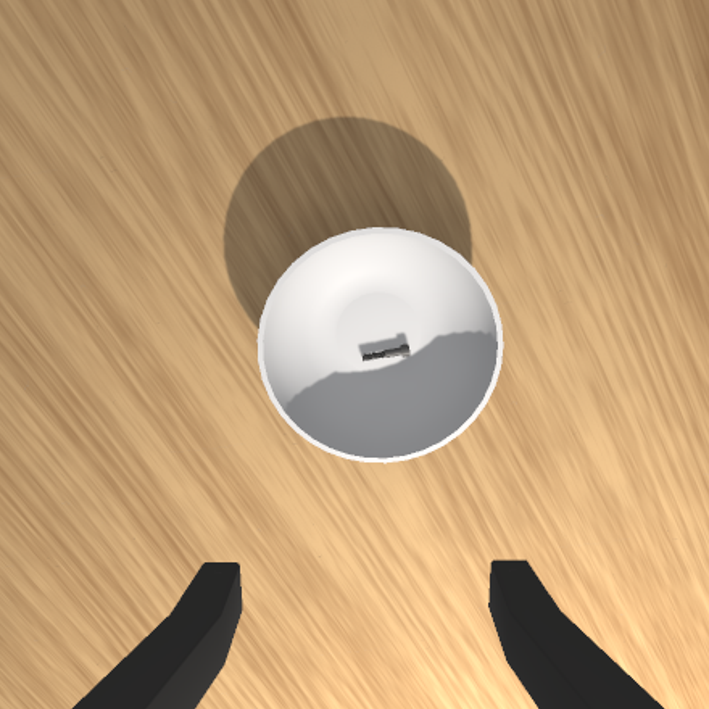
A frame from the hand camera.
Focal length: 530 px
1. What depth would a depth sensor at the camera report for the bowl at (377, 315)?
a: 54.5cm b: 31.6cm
b
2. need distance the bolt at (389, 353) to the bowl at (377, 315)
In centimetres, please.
2.4cm.
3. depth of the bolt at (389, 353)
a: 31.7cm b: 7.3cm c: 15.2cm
a
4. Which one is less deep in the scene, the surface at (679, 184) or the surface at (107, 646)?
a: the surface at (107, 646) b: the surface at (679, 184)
b
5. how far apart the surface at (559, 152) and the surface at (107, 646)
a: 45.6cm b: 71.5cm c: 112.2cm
a
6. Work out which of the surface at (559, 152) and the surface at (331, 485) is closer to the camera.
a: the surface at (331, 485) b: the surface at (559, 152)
b
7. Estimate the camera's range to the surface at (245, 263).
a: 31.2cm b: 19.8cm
a
